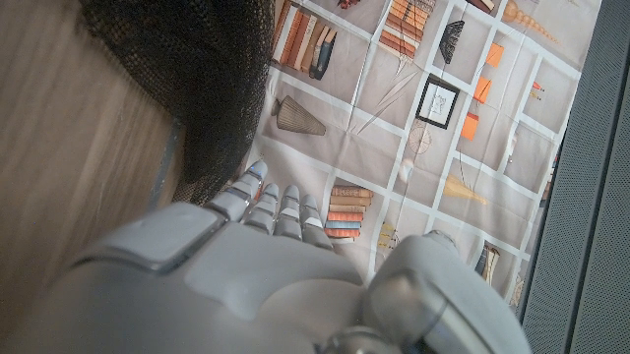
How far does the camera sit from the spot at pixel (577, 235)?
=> Around 105.3 centimeters
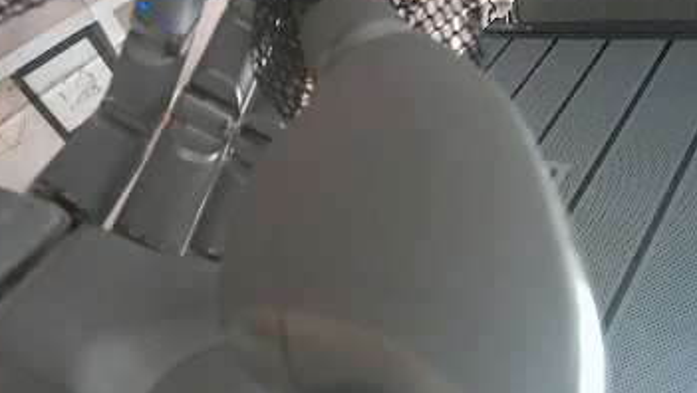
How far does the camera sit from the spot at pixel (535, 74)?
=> Around 197.0 centimeters
